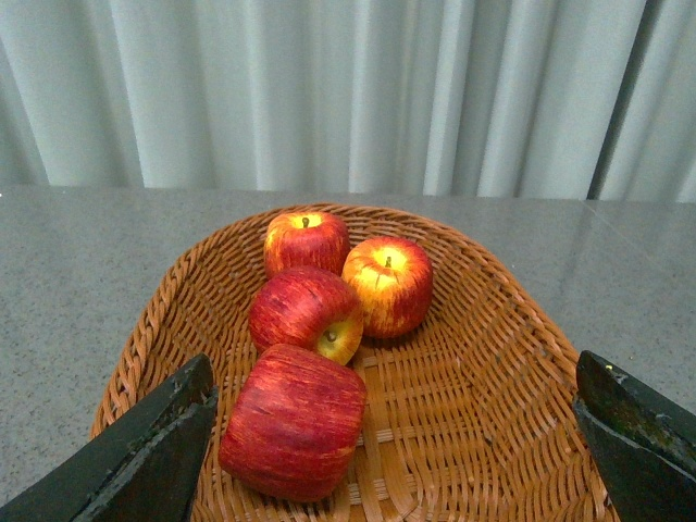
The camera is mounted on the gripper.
Query: How far is the surface at x=651, y=281 to the wicker basket at x=480, y=413? A rough figure will do. Tell me briefly.
Result: Looks like 11 inches.
Query: Now find how far the surface at x=283, y=120 is from the surface at x=611, y=409. A rough figure will do. Tell me briefly.
Result: About 22 inches apart.
Query: What depth does the camera see the surface at x=651, y=281 at? A rough figure will do. Tell me briefly.
Result: 17 inches or so.
Query: Which is farther out, the surface at x=283, y=120 or the wicker basket at x=480, y=413? Tell me briefly.
Result: Probably the surface at x=283, y=120.
Query: Let me know the depth of the surface at x=611, y=409. A rough figure will do. Tell me briefly.
Result: The surface at x=611, y=409 sits about 3 inches away.
